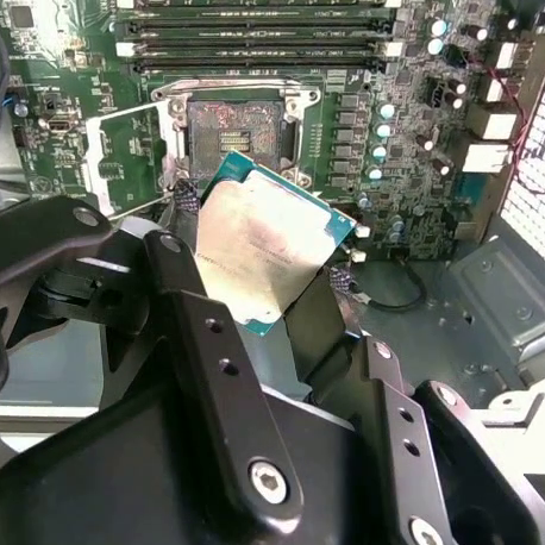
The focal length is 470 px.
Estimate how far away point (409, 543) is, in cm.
6.5
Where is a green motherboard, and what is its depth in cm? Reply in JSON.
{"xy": [136, 92], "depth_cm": 28.7}
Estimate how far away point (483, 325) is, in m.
0.260
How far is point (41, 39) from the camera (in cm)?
27.2
